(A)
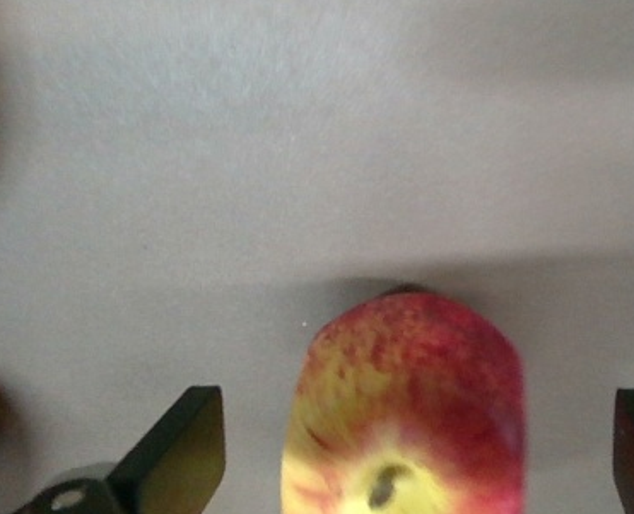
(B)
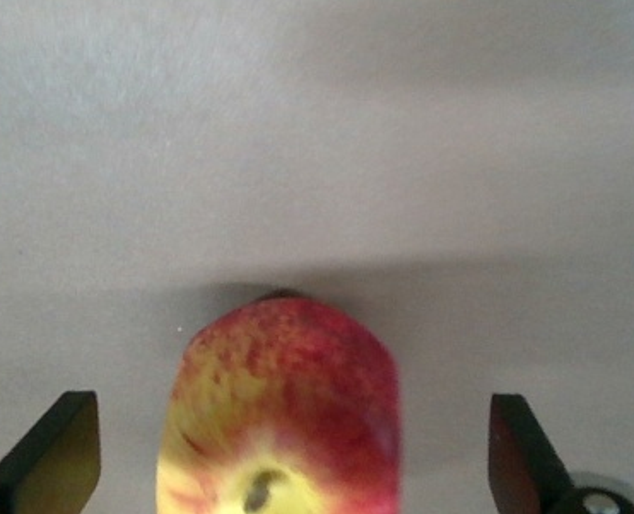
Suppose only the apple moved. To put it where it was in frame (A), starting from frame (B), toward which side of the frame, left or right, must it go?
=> Right
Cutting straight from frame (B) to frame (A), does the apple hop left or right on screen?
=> Right
